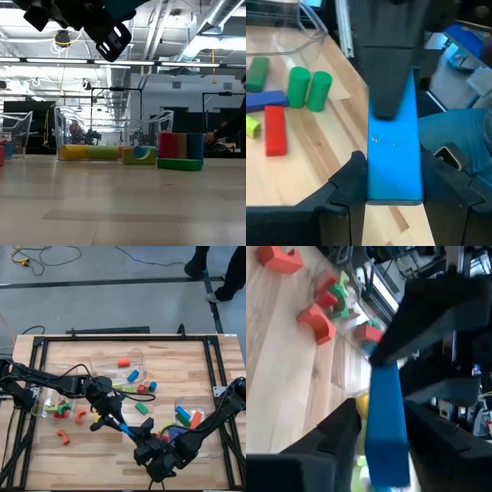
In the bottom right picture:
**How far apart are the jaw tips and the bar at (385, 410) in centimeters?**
The bar at (385, 410) is located 2.2 cm from the end effector's fingertips.

